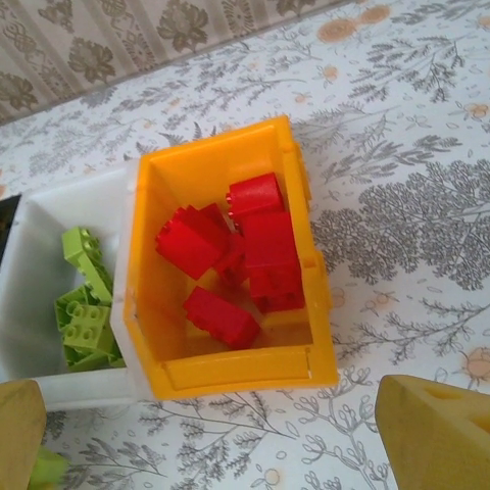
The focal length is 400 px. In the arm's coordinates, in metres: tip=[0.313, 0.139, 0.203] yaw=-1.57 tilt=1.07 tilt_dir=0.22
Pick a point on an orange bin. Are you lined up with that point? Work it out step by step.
Orange bin: at (233, 373)
Where the gripper would land if lowered straight down: (328, 463)
Offset right in the image ~ -0.044 m
Offset up in the image ~ 0.049 m
Image right, in the arm's axes = (cos(yaw), sin(yaw)) = (cos(-1.57), sin(-1.57)) = (0.001, -1.000)
Image up, in the arm's axes = (-sin(yaw), cos(yaw)) = (1.000, 0.001)
Move = offset right * image right + offset up * image up = -0.044 * (0.001, -1.000) + 0.049 * (1.000, 0.001) = (0.049, 0.044) m
Goal = tip + move = (0.313, 0.139) + (0.049, 0.044) = (0.362, 0.183) m
Length of the move = sqrt(0.049**2 + 0.044**2) = 0.066 m
Lined up (within 0.02 m)? 0.066 >= 0.02, so no
